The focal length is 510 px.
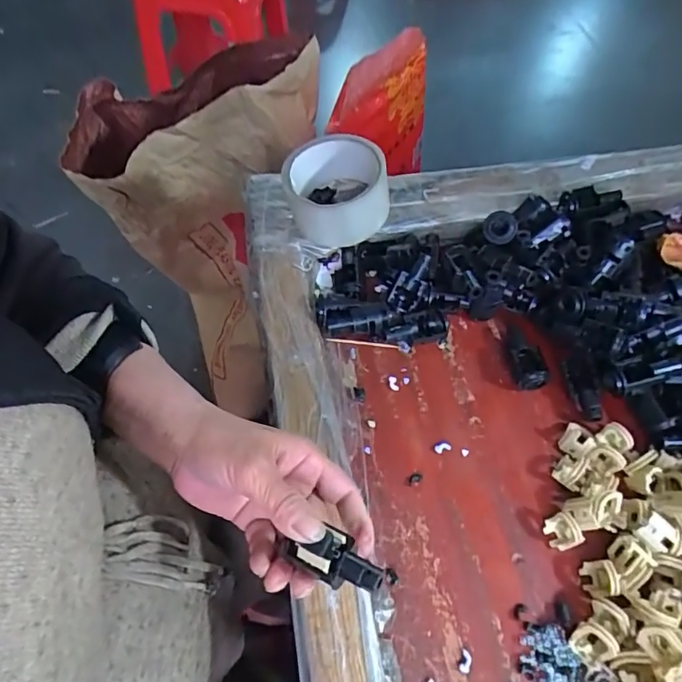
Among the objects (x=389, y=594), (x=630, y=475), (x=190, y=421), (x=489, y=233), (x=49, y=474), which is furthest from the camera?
(x=489, y=233)

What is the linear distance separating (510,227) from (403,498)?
0.778 feet

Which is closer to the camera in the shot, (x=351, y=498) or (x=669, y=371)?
(x=351, y=498)

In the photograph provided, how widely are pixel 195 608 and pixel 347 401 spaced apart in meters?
0.17

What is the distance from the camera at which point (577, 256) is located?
0.42 metres

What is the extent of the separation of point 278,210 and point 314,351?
0.16 m

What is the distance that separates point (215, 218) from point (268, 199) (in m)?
0.43

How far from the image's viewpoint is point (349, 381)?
40.9 centimetres

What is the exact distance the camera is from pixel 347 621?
0.31 m

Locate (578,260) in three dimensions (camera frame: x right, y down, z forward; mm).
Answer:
(197, -67, 421)

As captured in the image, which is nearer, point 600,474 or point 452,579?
point 452,579

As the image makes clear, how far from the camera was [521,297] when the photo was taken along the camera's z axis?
1.464 feet

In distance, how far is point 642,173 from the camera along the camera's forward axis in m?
0.50

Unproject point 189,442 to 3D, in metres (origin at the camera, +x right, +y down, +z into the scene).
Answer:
(-0.084, 0.056, 0.282)

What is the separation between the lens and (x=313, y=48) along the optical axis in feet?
2.08

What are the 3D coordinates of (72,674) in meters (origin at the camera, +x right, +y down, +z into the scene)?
(-0.099, 0.123, 0.187)

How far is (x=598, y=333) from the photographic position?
388mm

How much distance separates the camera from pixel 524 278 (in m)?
0.42

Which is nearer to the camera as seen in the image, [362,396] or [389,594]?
[389,594]

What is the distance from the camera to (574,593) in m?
0.34

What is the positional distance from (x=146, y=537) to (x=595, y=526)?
0.956ft

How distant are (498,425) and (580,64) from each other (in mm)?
2583

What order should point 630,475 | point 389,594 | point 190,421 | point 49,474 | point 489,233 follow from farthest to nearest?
point 489,233 → point 630,475 → point 389,594 → point 190,421 → point 49,474
